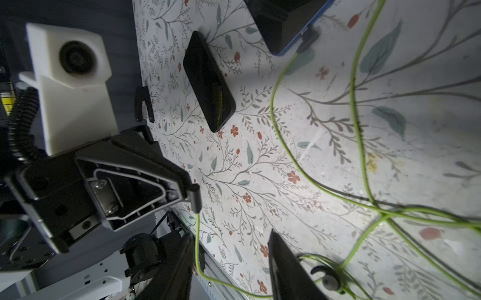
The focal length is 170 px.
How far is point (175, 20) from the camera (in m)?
0.327
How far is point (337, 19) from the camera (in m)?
0.135
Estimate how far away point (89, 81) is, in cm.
11.3
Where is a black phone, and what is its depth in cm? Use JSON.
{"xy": [204, 74], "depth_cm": 27.0}
